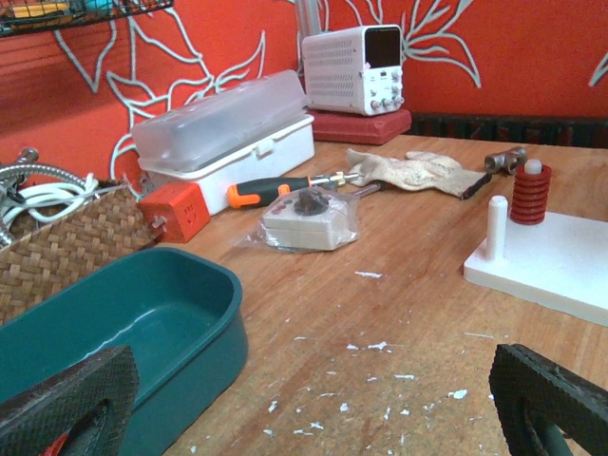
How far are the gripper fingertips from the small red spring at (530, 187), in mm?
Estimated at 323 mm.
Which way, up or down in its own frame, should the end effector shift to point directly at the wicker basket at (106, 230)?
In the gripper's frame, the vertical direction toward the wicker basket at (106, 230) is down.
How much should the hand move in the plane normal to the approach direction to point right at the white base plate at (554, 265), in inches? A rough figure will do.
In gripper coordinates, pointing the fingers straight at the white base plate at (554, 265) calls for a shift of 8 in to the right and 3 in down.
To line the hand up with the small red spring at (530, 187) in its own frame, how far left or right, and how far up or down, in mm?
You'd move 198 mm to the right and 36 mm down.
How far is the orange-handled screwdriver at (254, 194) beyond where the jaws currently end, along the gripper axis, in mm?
About 412 mm, forward only.
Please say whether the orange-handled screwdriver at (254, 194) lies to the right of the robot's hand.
nope
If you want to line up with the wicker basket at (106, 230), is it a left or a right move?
Left, no doubt.
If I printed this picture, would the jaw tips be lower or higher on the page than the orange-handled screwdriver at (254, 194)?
In the picture, the jaw tips appear lower than the orange-handled screwdriver at (254, 194).
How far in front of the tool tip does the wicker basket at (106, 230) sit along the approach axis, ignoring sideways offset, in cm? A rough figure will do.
Something like 31 cm.
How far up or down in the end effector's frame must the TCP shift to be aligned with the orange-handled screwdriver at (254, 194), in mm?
It's 101 mm down.
